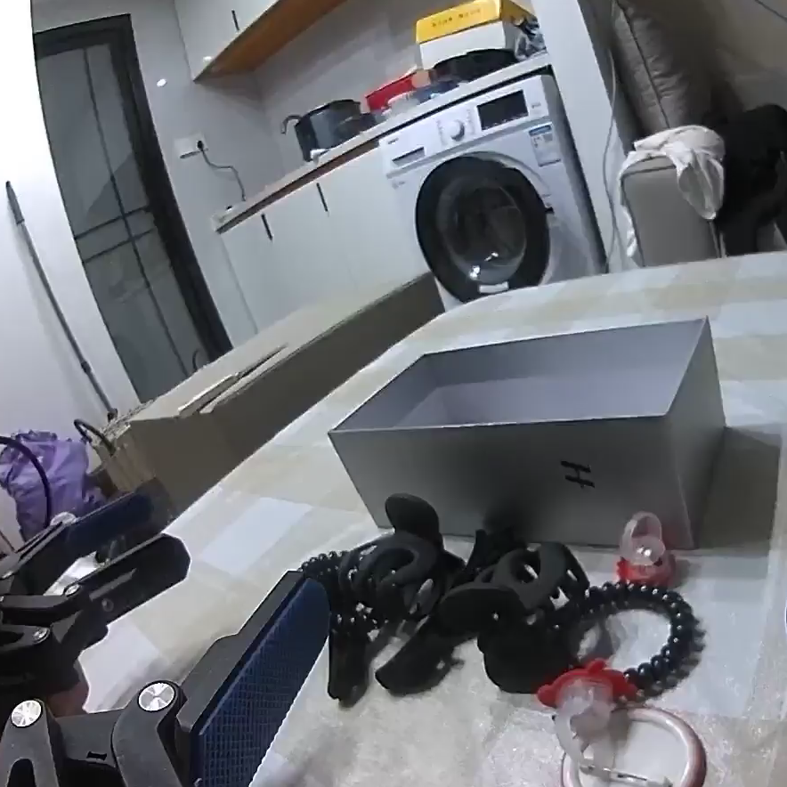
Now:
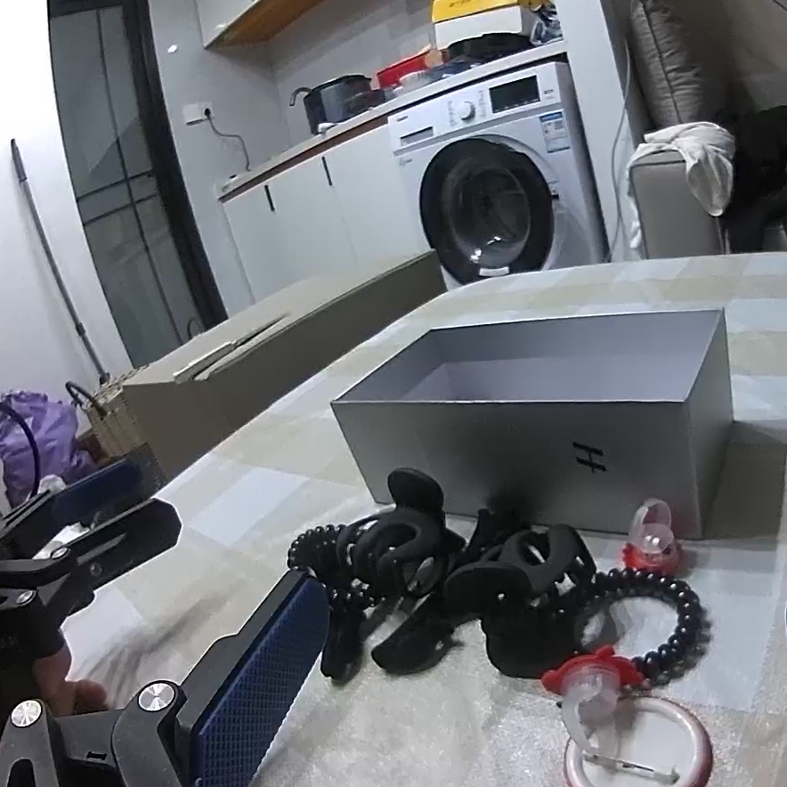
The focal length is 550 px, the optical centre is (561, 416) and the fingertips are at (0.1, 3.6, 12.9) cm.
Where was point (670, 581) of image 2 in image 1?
[663, 592]
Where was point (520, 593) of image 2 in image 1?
[513, 612]
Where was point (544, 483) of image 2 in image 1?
[537, 501]
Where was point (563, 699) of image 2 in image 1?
[557, 713]
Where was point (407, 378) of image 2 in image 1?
[402, 404]
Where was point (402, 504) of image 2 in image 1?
[400, 528]
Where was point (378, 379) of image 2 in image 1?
[374, 406]
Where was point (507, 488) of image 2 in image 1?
[503, 507]
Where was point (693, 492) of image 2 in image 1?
[681, 503]
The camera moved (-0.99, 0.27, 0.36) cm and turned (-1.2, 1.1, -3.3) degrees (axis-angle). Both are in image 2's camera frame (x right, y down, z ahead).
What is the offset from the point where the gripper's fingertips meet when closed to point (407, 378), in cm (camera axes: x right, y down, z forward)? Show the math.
In image 1: (402, 404)
Lens distortion: small
Corrected for the turn = (402, 404) rotated by (1.2, -1.1, 3.3) degrees = (392, 383)
Disparity in x = 392 - 407 = -15 px
Pixels from centre = 392 - 561 = -169 px
Depth = (focal length * move right - pixels from centre * move ahead) / disparity = (550 * (-0.99) - (-169) * 0.36) / (-15) = (-544.5 - (-60.84)) / (-15) = -483.66 / (-15) = 32.2 cm
Right of the camera ~ -9.3 cm
Down from the camera ~ -2.3 cm
From the fingertips = (right, down, depth) - fingertips = (-9.3, -2.3, 32.2) - (0.1, 3.6, 12.9) = (-9.4, -5.9, 19.3) cm
If I closed now, would that point be between the fingertips? no
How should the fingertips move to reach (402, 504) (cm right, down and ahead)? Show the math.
In image 1: (400, 528)
Lens distortion: too large to triangulate
Depth by eye ~ 22.8 cm
Right of the camera ~ -6.8 cm
Down from the camera ~ 3.8 cm
From the fingertips = (right, down, depth) - fingertips = (-6.8, 3.8, 22.8) - (0.1, 3.6, 12.9) = (-6.9, 0.2, 9.9) cm
If I closed now, would that point be between the fingertips? no
